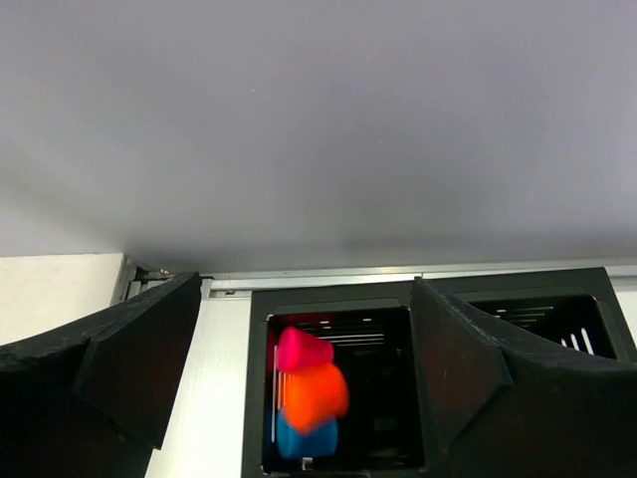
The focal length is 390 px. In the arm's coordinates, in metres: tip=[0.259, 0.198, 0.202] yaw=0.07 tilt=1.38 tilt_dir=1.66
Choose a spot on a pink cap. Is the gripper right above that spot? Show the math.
Pink cap: pixel (302, 350)
Where the gripper would land: (322, 343)
Gap right in the picture ≈ -0.010 m
Gap up in the picture ≈ -0.006 m
Picture right, in the arm's axes = (cos(yaw), sin(yaw)) = (cos(0.07), sin(0.07)) = (0.998, 0.070)
Picture up, in the arm's axes = (-sin(yaw), cos(yaw)) = (-0.070, 0.998)
Move = gap right × picture right + gap up × picture up = -0.010 × (0.998, 0.070) + (-0.006) × (-0.070, 0.998) = (-0.010, -0.007) m
Target = tip + move = (0.259, 0.198) + (-0.010, -0.007) = (0.249, 0.191) m
Length of the move = √((-0.010)² + (-0.007)²) = 0.012 m
Lined up (within 0.02 m)? 0.012 < 0.02, so yes
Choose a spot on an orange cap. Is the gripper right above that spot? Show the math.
Orange cap: pixel (315, 395)
Where the gripper would land: (322, 343)
Gap right in the picture ≈ -0.002 m
Gap up in the picture ≈ -0.030 m
Picture right, in the arm's axes = (cos(yaw), sin(yaw)) = (cos(0.07), sin(0.07)) = (0.998, 0.070)
Picture up, in the arm's axes = (-sin(yaw), cos(yaw)) = (-0.070, 0.998)
Move = gap right × picture right + gap up × picture up = -0.002 × (0.998, 0.070) + (-0.030) × (-0.070, 0.998) = (0.000, -0.030) m
Target = tip + move = (0.259, 0.198) + (0.000, -0.030) = (0.259, 0.168) m
Length of the move = √(0.000² + (-0.030)²) = 0.030 m
Lined up (within 0.02 m)? 0.030 ≥ 0.02, so no
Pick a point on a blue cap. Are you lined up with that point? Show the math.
Blue cap: pixel (304, 438)
Where the gripper would land: (322, 343)
Gap right in the picture ≈ -0.008 m
Gap up in the picture ≈ -0.051 m
Picture right, in the arm's axes = (cos(yaw), sin(yaw)) = (cos(0.07), sin(0.07)) = (0.998, 0.070)
Picture up, in the arm's axes = (-sin(yaw), cos(yaw)) = (-0.070, 0.998)
Move = gap right × picture right + gap up × picture up = -0.008 × (0.998, 0.070) + (-0.051) × (-0.070, 0.998) = (-0.004, -0.051) m
Target = tip + move = (0.259, 0.198) + (-0.004, -0.051) = (0.255, 0.147) m
Length of the move = √((-0.004)² + (-0.051)²) = 0.051 m
Lined up (within 0.02 m)? 0.051 ≥ 0.02, so no
